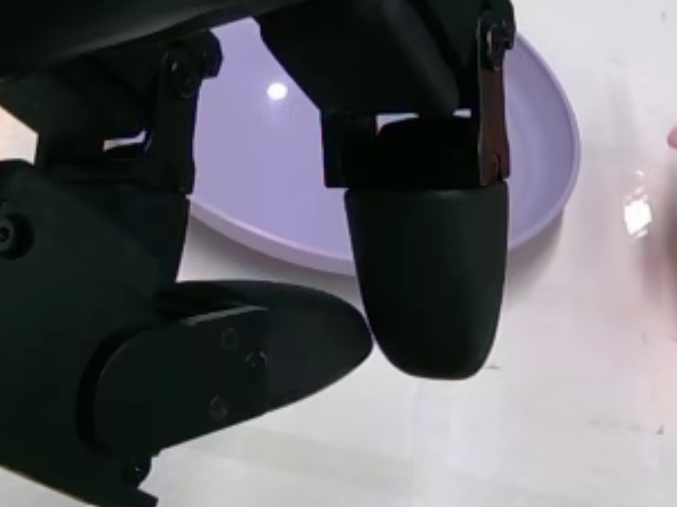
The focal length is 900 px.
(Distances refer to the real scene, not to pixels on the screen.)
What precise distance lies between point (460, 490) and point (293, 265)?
0.091m

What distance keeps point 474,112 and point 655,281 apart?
249 millimetres

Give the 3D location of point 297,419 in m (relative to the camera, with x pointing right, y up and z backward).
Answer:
(-0.012, -0.050, -0.276)

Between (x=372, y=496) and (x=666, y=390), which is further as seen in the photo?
(x=666, y=390)

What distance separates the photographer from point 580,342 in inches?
12.75

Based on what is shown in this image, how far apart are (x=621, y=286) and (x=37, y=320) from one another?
290 mm

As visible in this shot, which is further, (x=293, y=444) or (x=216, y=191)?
(x=216, y=191)

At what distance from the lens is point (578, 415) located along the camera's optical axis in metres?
0.303

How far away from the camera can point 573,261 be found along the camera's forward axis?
1.149ft

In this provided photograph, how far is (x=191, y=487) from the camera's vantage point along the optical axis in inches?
10.03

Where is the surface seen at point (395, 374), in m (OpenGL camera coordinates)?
(0.019, -0.039, -0.295)

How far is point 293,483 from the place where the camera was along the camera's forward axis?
10.36 inches

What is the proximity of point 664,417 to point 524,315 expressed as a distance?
5.9 centimetres

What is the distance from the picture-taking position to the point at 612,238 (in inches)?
14.35

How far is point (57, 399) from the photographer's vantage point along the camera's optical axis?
0.322ft

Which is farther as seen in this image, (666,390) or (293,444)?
(666,390)

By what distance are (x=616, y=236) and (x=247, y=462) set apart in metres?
0.186

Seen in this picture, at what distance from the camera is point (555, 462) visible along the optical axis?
0.949ft

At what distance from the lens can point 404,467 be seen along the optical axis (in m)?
0.275

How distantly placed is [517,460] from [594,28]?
0.273 metres

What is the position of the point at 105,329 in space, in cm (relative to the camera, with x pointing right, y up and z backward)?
(-2.6, -0.8, -10.2)
